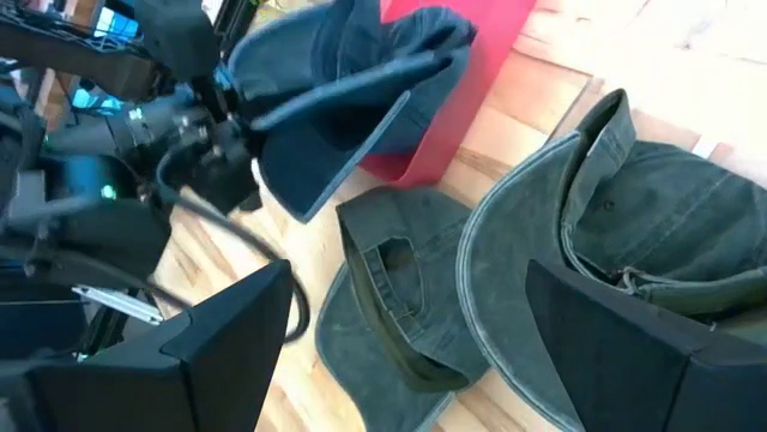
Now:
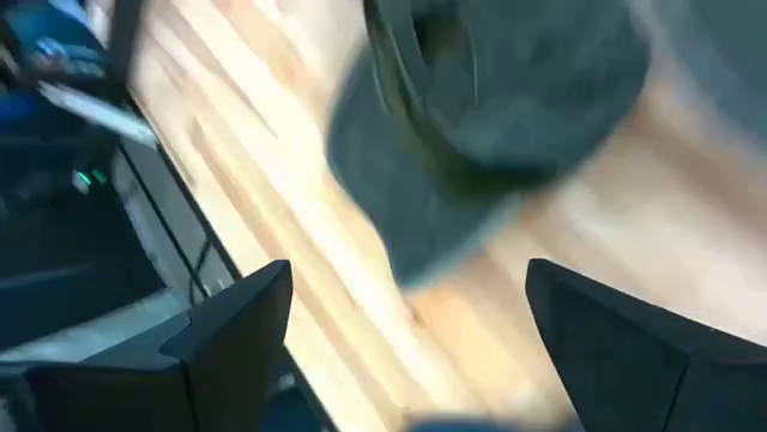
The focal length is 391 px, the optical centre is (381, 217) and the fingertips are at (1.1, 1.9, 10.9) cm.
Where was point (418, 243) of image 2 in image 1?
[390, 419]
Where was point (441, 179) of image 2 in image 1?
[405, 369]
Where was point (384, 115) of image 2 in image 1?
[358, 310]
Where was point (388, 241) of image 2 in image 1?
[365, 418]
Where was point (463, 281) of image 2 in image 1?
out of view
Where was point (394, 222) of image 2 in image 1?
[370, 399]
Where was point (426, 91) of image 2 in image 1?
[389, 297]
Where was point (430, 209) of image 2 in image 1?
[398, 393]
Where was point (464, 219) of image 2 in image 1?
[420, 404]
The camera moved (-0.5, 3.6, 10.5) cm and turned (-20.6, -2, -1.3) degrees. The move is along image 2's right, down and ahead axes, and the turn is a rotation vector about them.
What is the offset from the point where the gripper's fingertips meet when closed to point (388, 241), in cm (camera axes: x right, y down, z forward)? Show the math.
Same point in image 1: (365, 418)
Lens distortion: small, but the shift is too small to rely on once the turn is undone
Estimated depth: about 33.1 cm
Right of the camera = (x - centre x) * depth / focal length = (388 - 381) * 33.1 / 391 = 0.6 cm
Down from the camera = (y - centre y) * depth / focal length = (241 - 217) * 33.1 / 391 = 2.0 cm
Offset = (right, down, depth) - fingertips = (0.6, 2.0, 33.1) - (1.1, 1.9, 10.9) = (-0.5, 0.1, 22.2) cm
Between the fingers? no
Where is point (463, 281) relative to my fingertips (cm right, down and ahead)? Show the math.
Same point in image 1: out of view, so can't triangulate
Estimated depth: about 30.3 cm
Right of the camera = (x - centre x) * depth / focal length = (463 - 381) * 30.3 / 391 = 6.4 cm
Down from the camera = (y - centre y) * depth / focal length = (281 - 217) * 30.3 / 391 = 5.0 cm
Offset = (right, down, depth) - fingertips = (6.4, 5.0, 30.3) - (1.1, 1.9, 10.9) = (5.3, 3.1, 19.4) cm
Between the fingers? no
